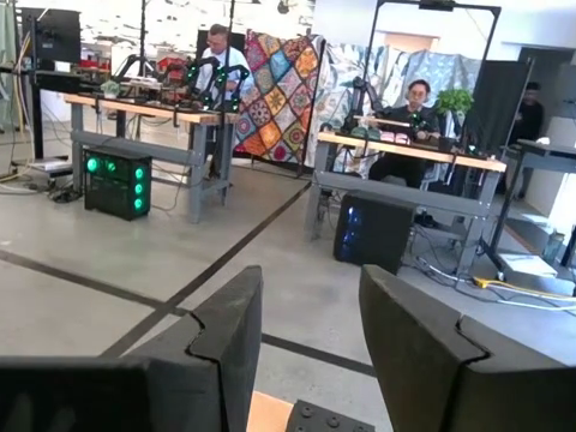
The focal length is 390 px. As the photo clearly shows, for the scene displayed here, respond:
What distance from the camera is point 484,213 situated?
2.827 m

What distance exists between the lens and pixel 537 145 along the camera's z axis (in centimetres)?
284.6

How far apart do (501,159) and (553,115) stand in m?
0.467

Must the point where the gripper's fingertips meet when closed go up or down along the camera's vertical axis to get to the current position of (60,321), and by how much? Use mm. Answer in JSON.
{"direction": "down", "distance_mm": 464}

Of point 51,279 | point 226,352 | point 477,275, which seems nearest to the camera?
point 226,352

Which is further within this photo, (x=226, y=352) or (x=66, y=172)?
(x=66, y=172)

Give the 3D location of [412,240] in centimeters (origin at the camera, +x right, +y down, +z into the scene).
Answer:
(96.9, 19.4, 309.3)

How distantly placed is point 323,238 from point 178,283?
4.659ft

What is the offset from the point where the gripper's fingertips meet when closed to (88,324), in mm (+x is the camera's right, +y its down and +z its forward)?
(-926, 480, 1620)

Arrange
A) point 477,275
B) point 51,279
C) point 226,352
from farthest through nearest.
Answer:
point 477,275 > point 51,279 > point 226,352

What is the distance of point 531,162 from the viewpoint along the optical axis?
2.885 metres

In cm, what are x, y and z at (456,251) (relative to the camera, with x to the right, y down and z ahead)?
(132.0, 28.0, 311.0)

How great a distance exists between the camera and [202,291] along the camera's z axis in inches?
85.85

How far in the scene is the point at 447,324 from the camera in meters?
0.072

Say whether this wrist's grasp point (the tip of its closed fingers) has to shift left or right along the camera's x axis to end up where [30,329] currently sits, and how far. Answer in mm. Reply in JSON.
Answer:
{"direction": "left", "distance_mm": 1134}

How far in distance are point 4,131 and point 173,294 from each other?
4.471 metres

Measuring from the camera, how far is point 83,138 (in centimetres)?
319.1

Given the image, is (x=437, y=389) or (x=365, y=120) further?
(x=365, y=120)

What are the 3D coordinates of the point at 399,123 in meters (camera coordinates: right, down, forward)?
(0.823, -0.693, 2.944)

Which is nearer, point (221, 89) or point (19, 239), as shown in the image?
point (19, 239)

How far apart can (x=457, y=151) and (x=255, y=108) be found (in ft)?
10.655

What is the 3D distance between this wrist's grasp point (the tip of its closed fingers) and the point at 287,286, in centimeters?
229.7

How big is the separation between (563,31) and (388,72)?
5.741 ft

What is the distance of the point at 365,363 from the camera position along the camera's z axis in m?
1.798

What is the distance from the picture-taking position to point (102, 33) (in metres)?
3.902

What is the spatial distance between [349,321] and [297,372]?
1.816ft

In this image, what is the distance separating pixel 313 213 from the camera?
3.164m
